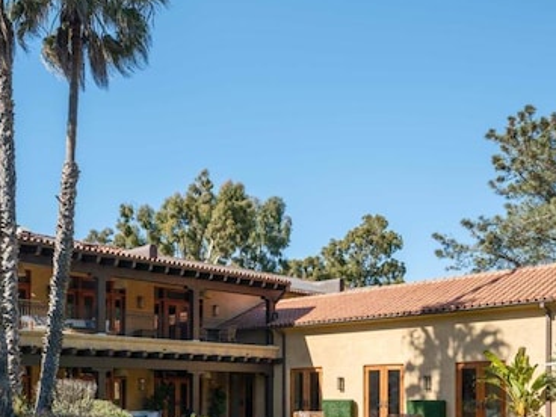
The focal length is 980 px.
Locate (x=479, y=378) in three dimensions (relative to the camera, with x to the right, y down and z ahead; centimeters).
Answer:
(580, 489, 2877)

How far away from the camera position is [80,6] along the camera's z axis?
73.4ft

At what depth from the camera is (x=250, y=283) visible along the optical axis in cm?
3515

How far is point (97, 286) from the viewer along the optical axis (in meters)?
30.2

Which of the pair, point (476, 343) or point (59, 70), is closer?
point (59, 70)

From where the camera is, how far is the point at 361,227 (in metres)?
64.7

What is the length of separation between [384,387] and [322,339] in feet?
11.0

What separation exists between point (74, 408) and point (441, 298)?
42.3 ft

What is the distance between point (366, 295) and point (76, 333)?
1094 centimetres

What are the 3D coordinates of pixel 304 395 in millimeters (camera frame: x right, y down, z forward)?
(919, 6562, 34834)

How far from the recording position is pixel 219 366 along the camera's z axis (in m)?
34.4

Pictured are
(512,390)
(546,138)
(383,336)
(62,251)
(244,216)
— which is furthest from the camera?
(244,216)

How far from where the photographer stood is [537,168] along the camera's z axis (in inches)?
1615

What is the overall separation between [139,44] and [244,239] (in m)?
39.6

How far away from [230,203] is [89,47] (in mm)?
39323

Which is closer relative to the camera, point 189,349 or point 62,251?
point 62,251

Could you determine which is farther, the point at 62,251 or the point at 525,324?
the point at 525,324

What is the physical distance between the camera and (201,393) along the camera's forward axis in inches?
1437

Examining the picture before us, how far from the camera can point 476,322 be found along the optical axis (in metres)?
29.1

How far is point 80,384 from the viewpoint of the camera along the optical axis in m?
24.9

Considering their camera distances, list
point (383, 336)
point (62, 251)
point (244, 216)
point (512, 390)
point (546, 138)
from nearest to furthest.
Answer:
point (62, 251) < point (512, 390) < point (383, 336) < point (546, 138) < point (244, 216)

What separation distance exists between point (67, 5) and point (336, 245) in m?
44.0

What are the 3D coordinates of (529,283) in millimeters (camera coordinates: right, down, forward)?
(7237, 2148, 28740)
